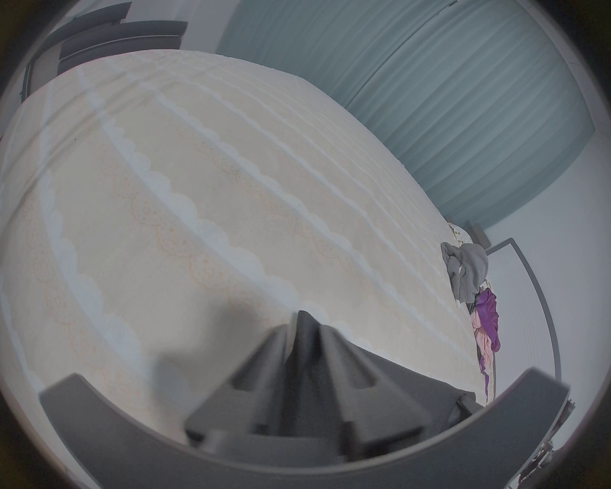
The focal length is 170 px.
**Pixel (415,150) — depth in m? A rough figure will do. Just the number.**
1.06

**Is pixel (289,215) in front of pixel (402,174), as seen from the camera? True or false?**
True

**How far are pixel (289,215) and pixel (169,302) from each other in m? A rough figure will do. Just the number.**
0.11

**Guess how far pixel (327,132) is from the lens. [m] A rough figure will do. Just the number.**
0.32

**Pixel (169,302) is less than 0.2m from camera, true? True or false?**
True

**Estimate how far from the lens pixel (170,127) is. [m] A rough figure will do. Just the number.**
0.11

**Let me know the depth of pixel (201,185). [m] A rough figure will do. Just the number.**
0.11

